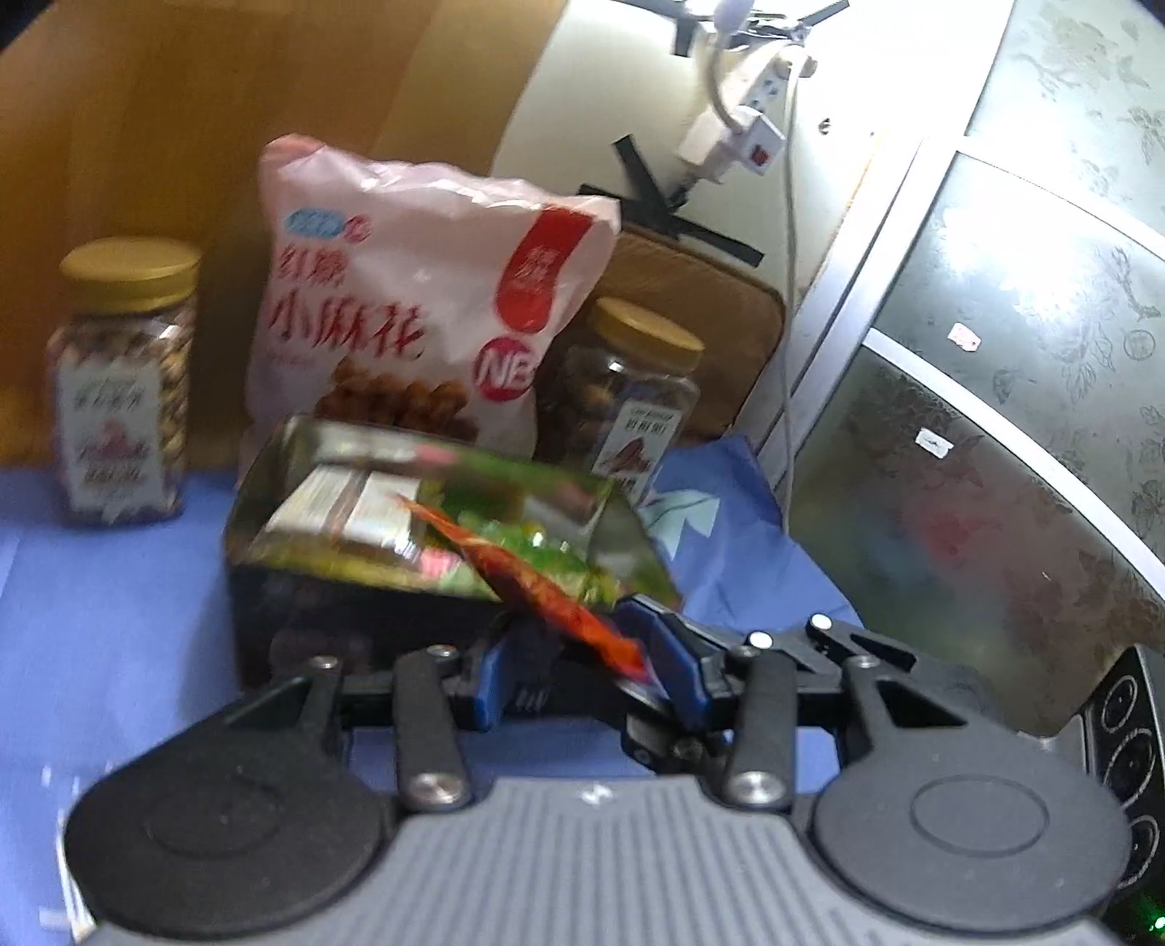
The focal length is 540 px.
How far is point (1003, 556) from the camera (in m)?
0.424
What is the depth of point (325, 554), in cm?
19.0
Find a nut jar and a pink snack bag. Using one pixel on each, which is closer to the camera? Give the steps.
Nut jar: pixel (620, 399), depth ≈ 38.1 cm
Pink snack bag: pixel (419, 297), depth ≈ 28.9 cm
Depths: 28.9 < 38.1
Answer: pink snack bag
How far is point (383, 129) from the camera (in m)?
0.265
